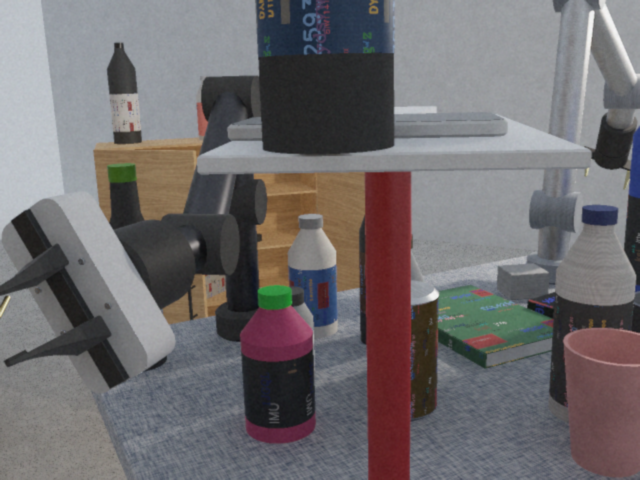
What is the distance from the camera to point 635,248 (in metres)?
0.874

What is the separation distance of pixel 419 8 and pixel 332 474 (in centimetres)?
394.9

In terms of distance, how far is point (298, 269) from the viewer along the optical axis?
0.821 meters

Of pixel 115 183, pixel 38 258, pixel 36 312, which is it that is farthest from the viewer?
pixel 36 312

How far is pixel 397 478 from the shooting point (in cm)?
43.1

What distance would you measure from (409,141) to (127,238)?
9.79 inches

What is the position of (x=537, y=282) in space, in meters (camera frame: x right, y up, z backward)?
(0.310, -0.061, -0.954)

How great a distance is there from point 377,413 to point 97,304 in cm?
19.7

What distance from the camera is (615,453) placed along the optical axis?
529mm

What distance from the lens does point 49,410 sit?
2274 millimetres

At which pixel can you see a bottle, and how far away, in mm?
(315, 273), 817 mm

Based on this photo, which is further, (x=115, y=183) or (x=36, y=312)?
(x=36, y=312)

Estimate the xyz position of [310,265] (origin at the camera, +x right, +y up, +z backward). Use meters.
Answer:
(-0.012, -0.031, -0.815)

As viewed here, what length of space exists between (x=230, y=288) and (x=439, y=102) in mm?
3574

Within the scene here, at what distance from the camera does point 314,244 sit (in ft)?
2.683

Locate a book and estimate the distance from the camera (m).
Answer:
(490,327), 0.809 m

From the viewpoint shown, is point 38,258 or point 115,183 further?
point 115,183

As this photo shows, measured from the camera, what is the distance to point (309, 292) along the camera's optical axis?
823mm

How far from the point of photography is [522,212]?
4.087m
